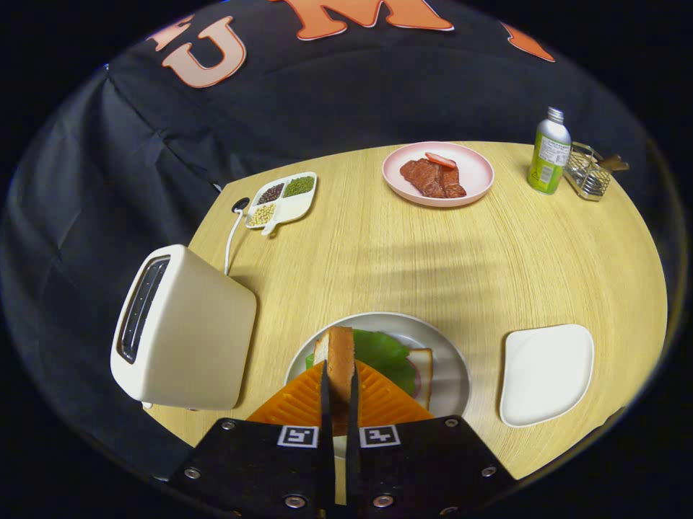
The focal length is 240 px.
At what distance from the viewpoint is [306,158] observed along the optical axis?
0.748m

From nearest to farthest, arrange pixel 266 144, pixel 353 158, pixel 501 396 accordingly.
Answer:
pixel 501 396 < pixel 353 158 < pixel 266 144

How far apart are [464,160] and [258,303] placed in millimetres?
509

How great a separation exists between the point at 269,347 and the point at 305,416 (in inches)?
9.81

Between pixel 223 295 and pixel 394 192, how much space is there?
350mm

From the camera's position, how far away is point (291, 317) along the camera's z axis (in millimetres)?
322

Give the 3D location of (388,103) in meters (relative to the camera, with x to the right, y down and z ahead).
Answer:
(0.113, -0.482, 0.494)

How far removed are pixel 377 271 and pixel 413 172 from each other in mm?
235

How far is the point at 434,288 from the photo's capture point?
28.8cm

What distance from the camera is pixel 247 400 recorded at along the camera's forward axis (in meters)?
0.254

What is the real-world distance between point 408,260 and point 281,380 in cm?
25.6

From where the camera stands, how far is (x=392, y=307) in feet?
0.956

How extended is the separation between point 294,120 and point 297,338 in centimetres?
70.0

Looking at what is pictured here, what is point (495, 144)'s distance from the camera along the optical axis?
1.479 feet

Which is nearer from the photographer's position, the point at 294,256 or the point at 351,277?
the point at 351,277

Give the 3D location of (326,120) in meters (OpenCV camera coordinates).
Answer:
(-0.056, -0.475, 0.588)

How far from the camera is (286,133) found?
661 mm

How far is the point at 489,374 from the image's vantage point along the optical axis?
0.659ft

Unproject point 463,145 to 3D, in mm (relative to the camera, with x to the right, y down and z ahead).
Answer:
(293, -332, 477)

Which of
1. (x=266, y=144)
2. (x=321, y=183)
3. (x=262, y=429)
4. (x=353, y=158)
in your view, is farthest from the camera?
(x=266, y=144)

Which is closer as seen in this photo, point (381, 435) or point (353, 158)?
point (381, 435)

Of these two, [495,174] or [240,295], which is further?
[495,174]

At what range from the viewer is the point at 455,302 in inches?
10.58
